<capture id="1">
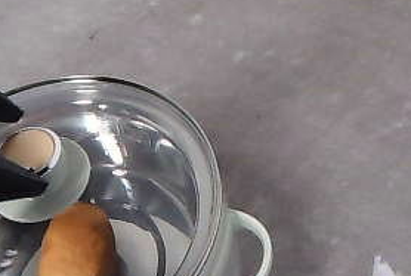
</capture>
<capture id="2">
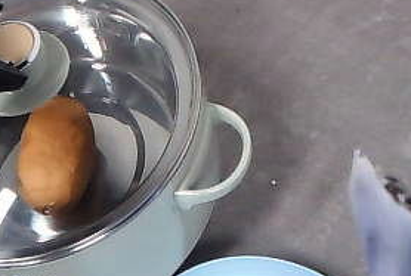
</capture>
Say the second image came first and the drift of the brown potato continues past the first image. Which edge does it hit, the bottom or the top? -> the bottom
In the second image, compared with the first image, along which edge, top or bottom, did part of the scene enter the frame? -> bottom
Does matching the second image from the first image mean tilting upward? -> no
